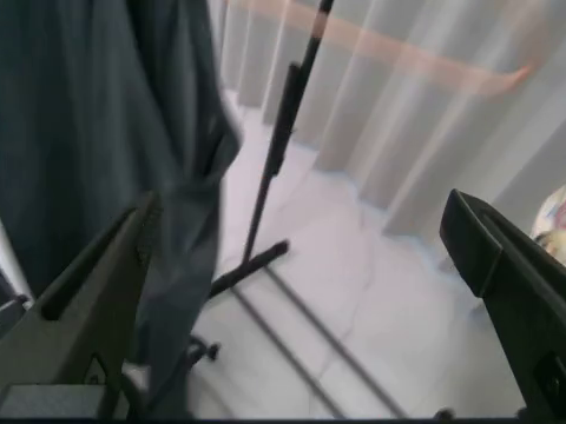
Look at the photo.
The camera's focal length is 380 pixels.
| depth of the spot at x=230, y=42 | 1.82 meters. |
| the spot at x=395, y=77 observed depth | 1.33 meters. |
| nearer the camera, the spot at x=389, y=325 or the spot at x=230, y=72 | The spot at x=389, y=325. |
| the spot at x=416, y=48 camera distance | 1.21 meters. |
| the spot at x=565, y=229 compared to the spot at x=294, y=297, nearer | The spot at x=565, y=229. |
